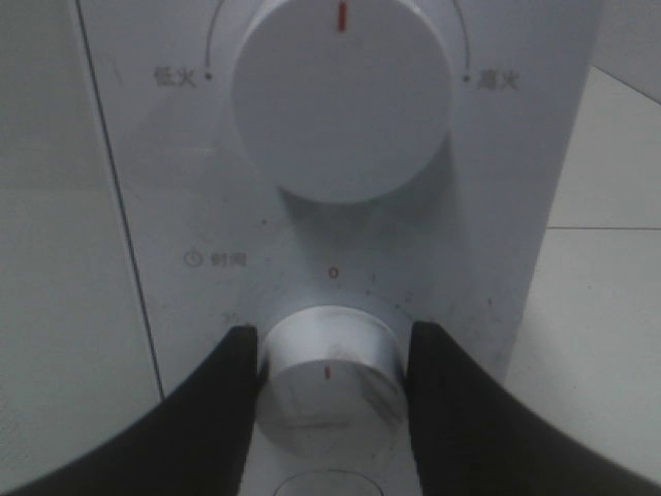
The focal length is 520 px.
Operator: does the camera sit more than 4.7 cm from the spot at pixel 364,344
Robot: Yep.
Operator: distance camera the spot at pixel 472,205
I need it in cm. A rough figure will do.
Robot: 11 cm.
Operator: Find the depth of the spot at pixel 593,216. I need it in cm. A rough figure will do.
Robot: 43 cm.
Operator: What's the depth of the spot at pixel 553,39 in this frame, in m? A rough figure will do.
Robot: 0.09 m.
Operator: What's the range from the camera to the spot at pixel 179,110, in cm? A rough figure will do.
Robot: 10 cm.
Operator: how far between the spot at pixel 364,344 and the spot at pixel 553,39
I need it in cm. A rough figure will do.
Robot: 7 cm.
